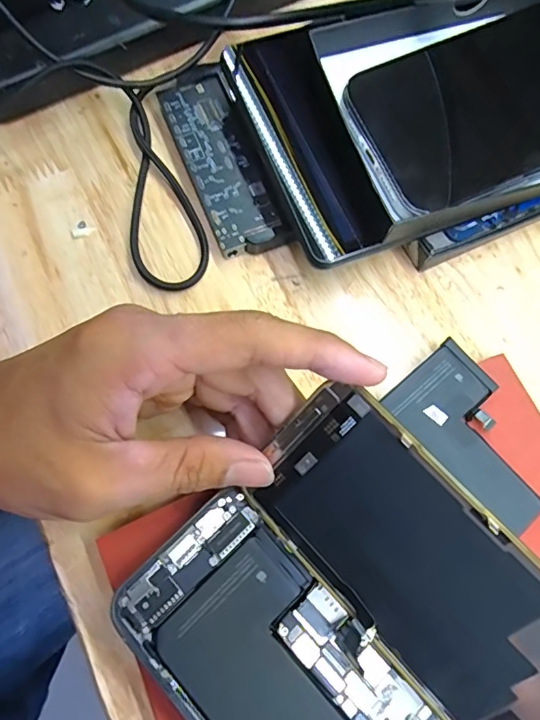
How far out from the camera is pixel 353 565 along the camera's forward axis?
17.9 centimetres

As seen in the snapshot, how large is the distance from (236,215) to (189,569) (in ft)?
0.523

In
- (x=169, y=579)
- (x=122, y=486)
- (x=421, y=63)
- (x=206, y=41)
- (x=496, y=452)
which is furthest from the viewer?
(x=206, y=41)

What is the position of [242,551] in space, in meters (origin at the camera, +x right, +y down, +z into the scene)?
(-0.011, 0.074, 0.191)

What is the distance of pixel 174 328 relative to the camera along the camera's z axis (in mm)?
150

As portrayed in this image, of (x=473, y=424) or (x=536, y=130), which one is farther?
(x=536, y=130)

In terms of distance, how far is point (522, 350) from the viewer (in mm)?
232

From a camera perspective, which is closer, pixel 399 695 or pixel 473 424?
pixel 399 695

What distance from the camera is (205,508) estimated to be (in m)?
0.196

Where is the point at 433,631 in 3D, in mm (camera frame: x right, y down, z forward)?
(56, 93, 169)

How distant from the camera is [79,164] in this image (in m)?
0.255

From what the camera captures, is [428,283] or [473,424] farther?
[428,283]

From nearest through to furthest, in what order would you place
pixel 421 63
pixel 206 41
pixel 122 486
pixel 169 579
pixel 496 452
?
pixel 122 486
pixel 169 579
pixel 496 452
pixel 421 63
pixel 206 41

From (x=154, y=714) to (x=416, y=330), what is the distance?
19.2cm

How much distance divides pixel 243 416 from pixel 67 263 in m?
0.122

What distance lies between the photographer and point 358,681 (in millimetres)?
179

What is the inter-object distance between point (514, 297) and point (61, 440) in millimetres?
210

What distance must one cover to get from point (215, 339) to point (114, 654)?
137 millimetres

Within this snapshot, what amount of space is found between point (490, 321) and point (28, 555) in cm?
30.7

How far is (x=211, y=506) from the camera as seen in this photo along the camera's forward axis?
0.644 ft

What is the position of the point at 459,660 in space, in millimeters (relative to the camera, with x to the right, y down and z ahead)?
(64, 102, 167)

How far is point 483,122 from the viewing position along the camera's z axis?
26.7cm

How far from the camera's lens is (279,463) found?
0.185 m
